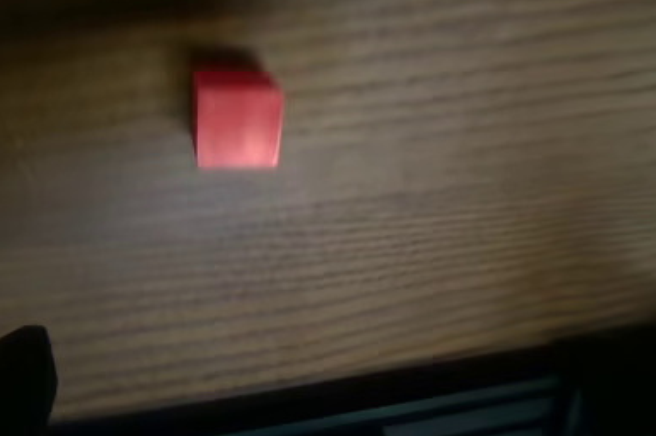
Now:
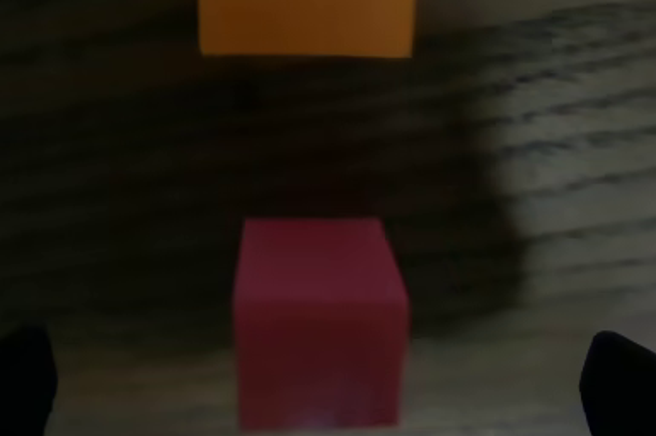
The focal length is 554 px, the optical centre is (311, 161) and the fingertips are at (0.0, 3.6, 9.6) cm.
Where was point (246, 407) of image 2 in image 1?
[200, 153]
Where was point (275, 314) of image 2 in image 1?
[218, 94]
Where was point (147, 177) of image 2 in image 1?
[139, 39]
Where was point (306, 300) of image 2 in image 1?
[233, 88]
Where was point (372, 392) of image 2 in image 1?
[265, 139]
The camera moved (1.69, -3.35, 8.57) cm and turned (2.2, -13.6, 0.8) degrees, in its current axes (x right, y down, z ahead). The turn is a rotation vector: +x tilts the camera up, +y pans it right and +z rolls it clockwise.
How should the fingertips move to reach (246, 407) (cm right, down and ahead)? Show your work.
Same point in image 1: (200, 153)
Lens distortion: small
Corrected for the turn = (200, 153) rotated by (-2.2, 13.6, -0.8) degrees = (333, 175)
Shift in y = 175 − 407 = -232 px
Pixels from centre = 175 − 161 = 14 px
Depth = (focal length × move down − pixels from centre × move ahead) / shift = (554 × (-3.35) − 14 × 8.57) / (-232) = (-1855.9 − 119.98) / (-232) = -1975.88 / (-232) = 8.5 cm
Right of the camera = (x − centre x) × depth / focal length = (246 − 311) × 8.5 / 554 = -1.0 cm
Down from the camera = (y − centre y) × depth / focal length = (407 − 161) × 8.5 / 554 = 3.8 cm
From the fingertips = (right, down, depth) − fingertips = (-1.0, 3.8, 8.5) − (0.0, 3.6, 9.6) = (-1.0, 0.2, -1.1) cm
Between the fingers? yes
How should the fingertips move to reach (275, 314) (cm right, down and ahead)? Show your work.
Same point in image 1: (218, 94)
Lens distortion: small
Corrected for the turn = (218, 94) rotated by (-2.2, 13.6, -0.8) degrees = (350, 117)
Shift in y = 117 − 314 = -197 px
Pixels from centre = 117 − 161 = -44 px
Depth = (focal length × move down − pixels from centre × move ahead) / shift = (554 × (-3.35) − (-44) × 8.57) / (-197) = (-1855.9 − (-377.08)) / (-197) = -1478.82 / (-197) = 7.5 cm
Right of the camera = (x − centre x) × depth / focal length = (275 − 311) × 7.5 / 554 = -0.5 cm
Down from the camera = (y − centre y) × depth / focal length = (314 − 161) × 7.5 / 554 = 2.1 cm
From the fingertips = (right, down, depth) − fingertips = (-0.5, 2.1, 7.5) − (0.0, 3.6, 9.6) = (-0.5, -1.5, -2.1) cm
Between the fingers? no
